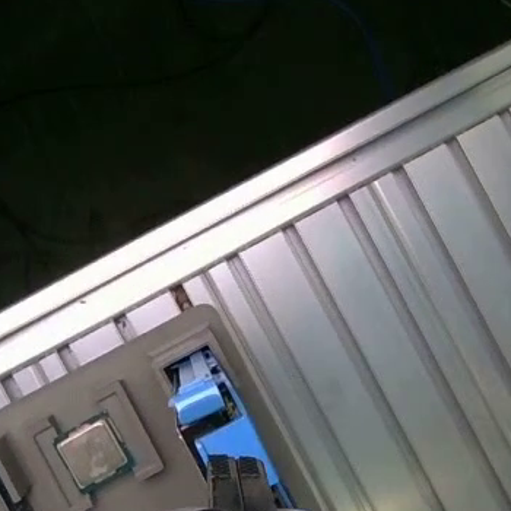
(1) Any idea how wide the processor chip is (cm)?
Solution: Around 3.4 centimetres.
